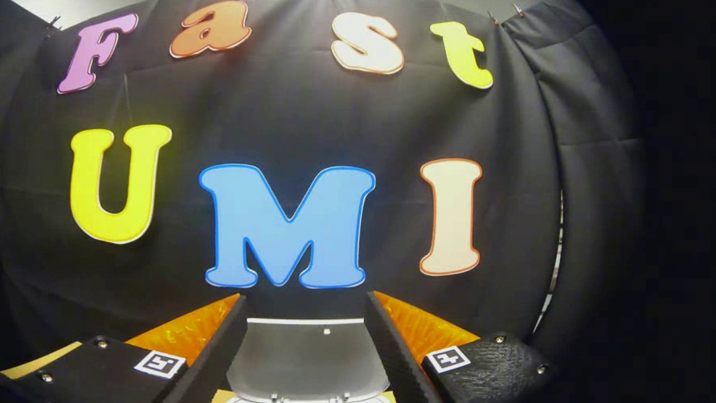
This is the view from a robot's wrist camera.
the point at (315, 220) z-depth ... 0.485 m
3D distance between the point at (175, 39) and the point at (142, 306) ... 0.744 m
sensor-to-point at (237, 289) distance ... 0.454 m
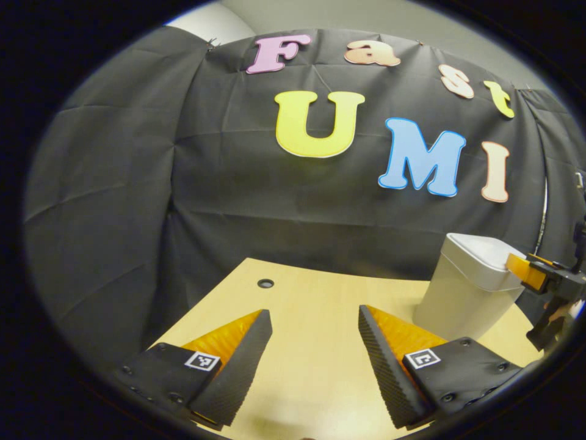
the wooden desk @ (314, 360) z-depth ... 0.329 m
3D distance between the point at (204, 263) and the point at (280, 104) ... 0.838 m
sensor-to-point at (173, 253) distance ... 0.854 m
